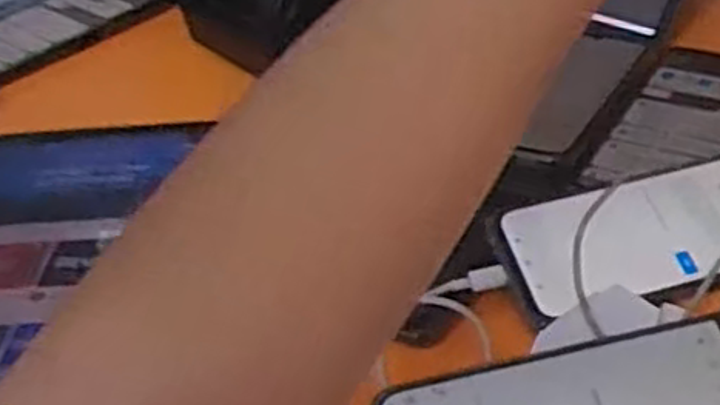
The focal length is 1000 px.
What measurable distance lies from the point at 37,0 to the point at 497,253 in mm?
449

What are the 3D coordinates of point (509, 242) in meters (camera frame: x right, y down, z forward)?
(0.074, 0.020, 0.489)

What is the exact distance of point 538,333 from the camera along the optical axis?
0.449m

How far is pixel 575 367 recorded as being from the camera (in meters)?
0.406

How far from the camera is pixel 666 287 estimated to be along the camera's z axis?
0.460m

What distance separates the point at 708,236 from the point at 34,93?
0.426m

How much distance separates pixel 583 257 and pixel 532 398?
0.092 metres

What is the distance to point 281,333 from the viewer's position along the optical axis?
0.260 meters

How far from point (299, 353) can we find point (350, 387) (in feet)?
0.073

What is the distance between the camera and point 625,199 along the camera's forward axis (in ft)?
1.603

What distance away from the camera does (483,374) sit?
0.411 metres

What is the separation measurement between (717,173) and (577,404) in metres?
0.179

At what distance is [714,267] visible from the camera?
0.459 m

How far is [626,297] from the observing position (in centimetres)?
45.3

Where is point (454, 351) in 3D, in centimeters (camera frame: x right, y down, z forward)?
(4.3, 6.8, 45.1)

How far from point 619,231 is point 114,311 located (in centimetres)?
28.7

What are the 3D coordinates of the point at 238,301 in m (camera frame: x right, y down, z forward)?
(-0.029, 0.025, 0.257)

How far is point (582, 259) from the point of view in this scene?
465 millimetres
